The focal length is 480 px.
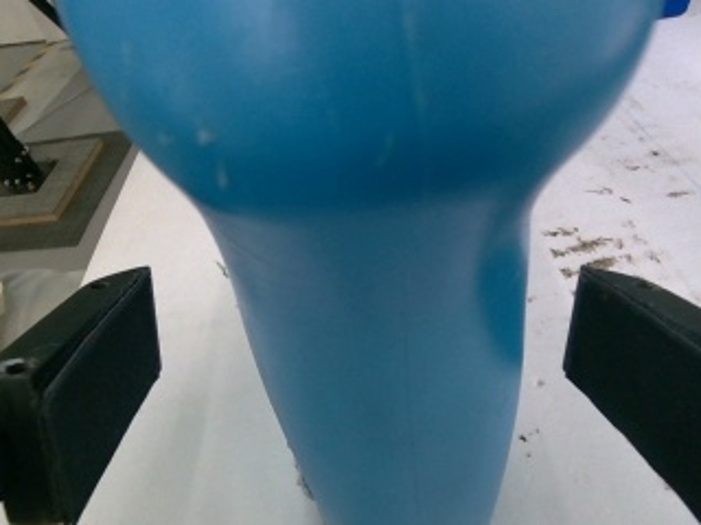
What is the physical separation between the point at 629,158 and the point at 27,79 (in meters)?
2.570

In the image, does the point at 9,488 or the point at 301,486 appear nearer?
the point at 9,488

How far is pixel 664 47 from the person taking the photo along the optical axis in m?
0.320

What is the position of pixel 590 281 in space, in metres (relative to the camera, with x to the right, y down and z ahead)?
(0.045, 0.004, 0.093)

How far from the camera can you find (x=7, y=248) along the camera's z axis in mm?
1274

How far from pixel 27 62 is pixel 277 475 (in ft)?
9.227

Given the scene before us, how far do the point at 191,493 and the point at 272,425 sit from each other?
0.113ft

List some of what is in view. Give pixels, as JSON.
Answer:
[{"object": "bottle", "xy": [369, 165]}]

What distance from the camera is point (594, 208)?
0.225 m

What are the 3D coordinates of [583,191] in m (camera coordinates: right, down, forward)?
(0.110, -0.034, 0.234)

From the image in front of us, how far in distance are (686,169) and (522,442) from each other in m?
0.167

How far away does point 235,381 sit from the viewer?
18.2cm

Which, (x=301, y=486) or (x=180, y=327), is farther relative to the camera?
(x=180, y=327)

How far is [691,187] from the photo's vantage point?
0.229 metres

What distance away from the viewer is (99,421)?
7.1 centimetres

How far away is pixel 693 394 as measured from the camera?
72mm

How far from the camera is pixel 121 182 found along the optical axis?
4.676 ft

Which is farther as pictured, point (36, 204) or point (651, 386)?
point (36, 204)
